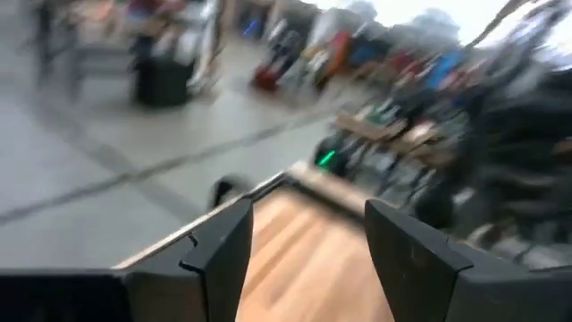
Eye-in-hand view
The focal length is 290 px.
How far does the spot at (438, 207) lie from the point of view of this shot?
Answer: I'd say 62.9 centimeters.
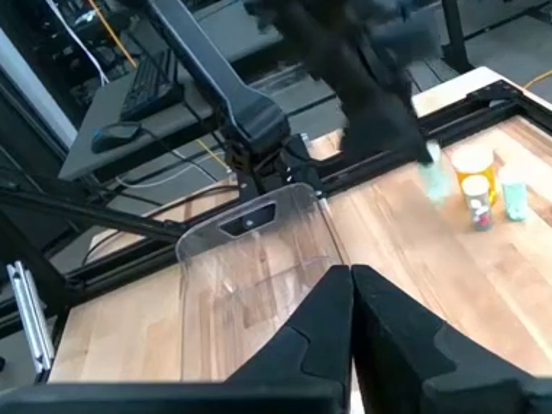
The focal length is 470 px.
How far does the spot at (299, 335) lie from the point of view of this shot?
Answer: I'd say 7.0 centimeters.
